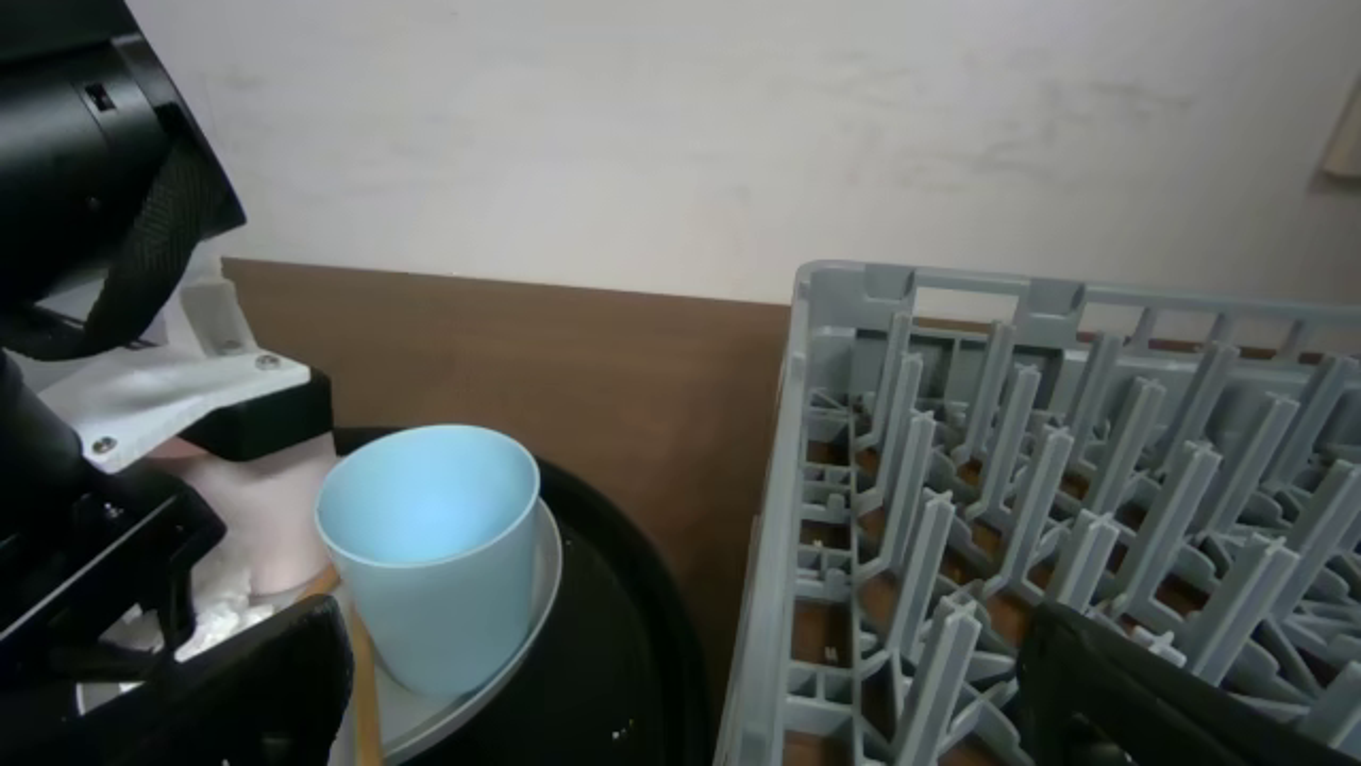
The real-world length of the small blue cup located at (428, 498) comes to approximately 9.5 centimetres.
The breadth of the small blue cup located at (428, 498) is about 6.4 centimetres.
In this image, the depth of the small blue cup located at (428, 498) is roughly 27.7 centimetres.
